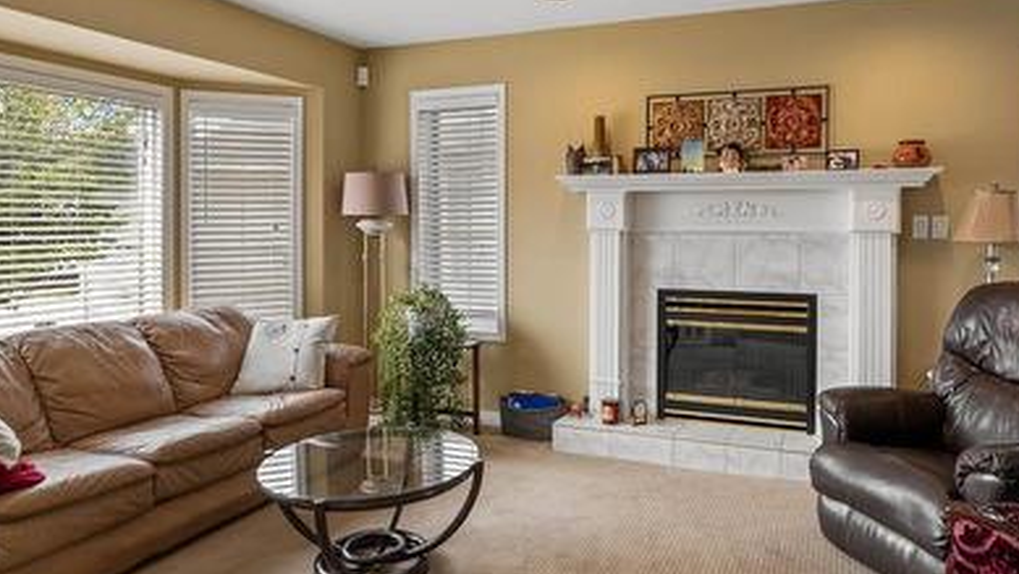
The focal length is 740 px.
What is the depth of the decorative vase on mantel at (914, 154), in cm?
386.9
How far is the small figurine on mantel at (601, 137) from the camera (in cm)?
452.3
